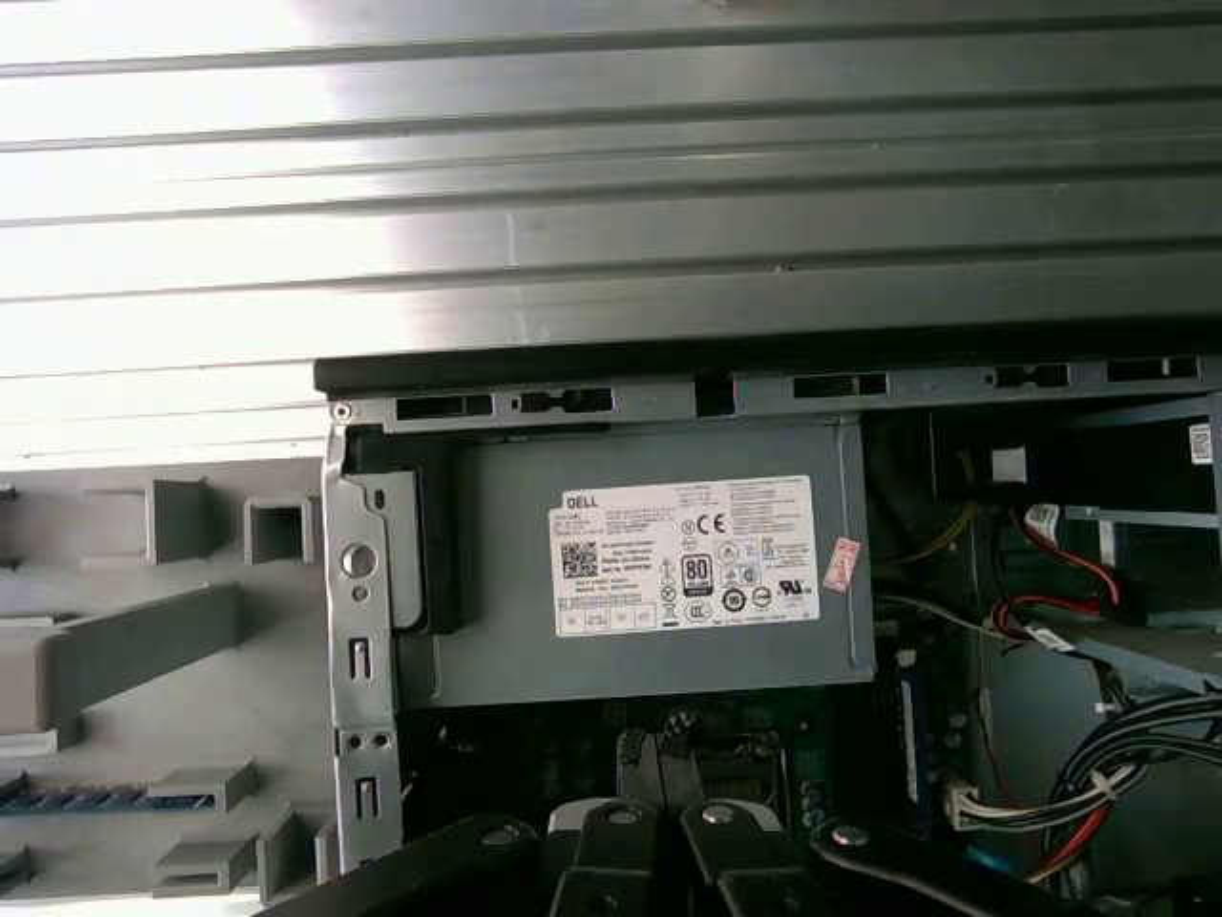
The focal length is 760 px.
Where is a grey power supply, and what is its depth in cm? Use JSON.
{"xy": [501, 633], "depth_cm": 22.0}
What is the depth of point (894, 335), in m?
0.21
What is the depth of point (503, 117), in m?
0.38
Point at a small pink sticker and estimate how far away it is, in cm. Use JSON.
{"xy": [841, 562], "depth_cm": 22.2}
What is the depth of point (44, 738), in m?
0.35
